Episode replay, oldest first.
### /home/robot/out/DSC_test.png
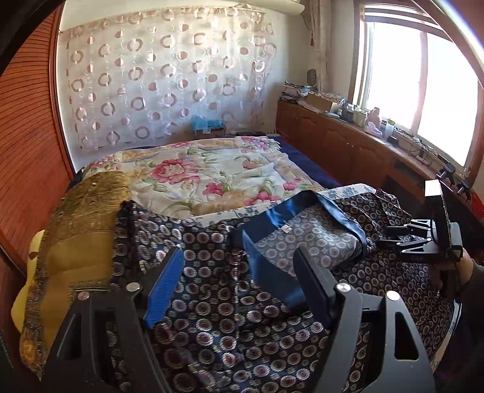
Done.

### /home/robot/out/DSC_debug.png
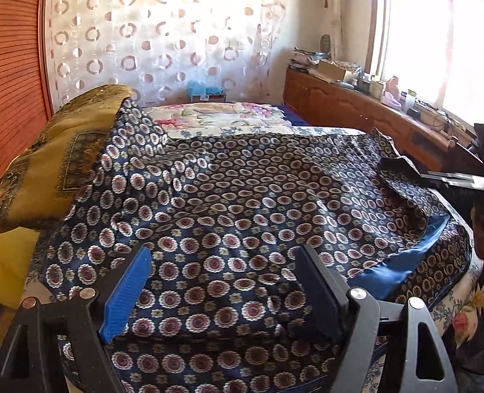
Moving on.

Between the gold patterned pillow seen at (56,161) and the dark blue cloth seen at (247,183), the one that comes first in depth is the gold patterned pillow.
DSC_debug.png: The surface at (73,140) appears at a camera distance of 19.6 cm.
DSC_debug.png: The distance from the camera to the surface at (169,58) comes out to 162.7 cm.
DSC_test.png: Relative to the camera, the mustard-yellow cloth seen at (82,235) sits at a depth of 16.0 cm.
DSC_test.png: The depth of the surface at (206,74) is 151.1 cm.
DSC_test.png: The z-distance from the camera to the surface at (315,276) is 7.9 cm.
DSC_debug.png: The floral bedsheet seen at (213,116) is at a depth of 122.3 cm.
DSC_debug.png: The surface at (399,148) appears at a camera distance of 120.4 cm.
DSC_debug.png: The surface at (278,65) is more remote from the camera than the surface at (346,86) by 44.6 cm.
